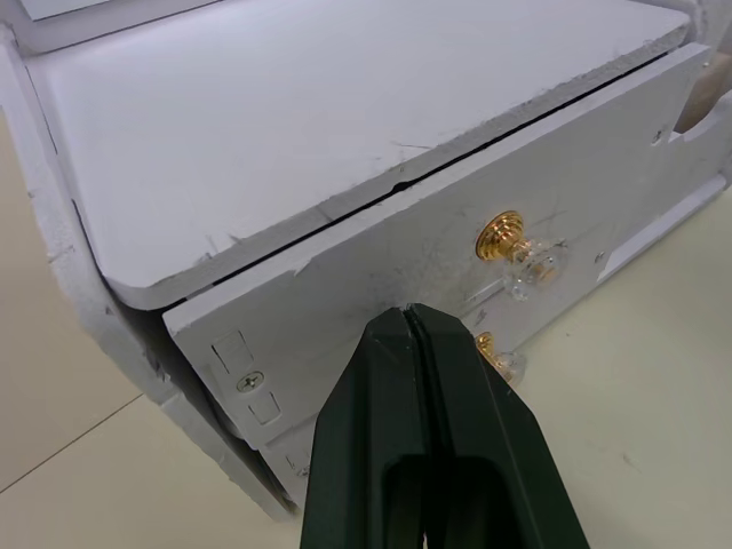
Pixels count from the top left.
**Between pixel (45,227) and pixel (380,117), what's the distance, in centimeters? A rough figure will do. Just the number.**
7

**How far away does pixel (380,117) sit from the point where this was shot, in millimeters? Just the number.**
94

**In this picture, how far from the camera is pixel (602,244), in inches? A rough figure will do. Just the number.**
6

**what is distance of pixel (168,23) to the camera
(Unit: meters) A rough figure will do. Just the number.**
0.15

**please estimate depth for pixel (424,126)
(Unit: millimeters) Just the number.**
90

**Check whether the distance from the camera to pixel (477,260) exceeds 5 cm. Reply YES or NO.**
YES

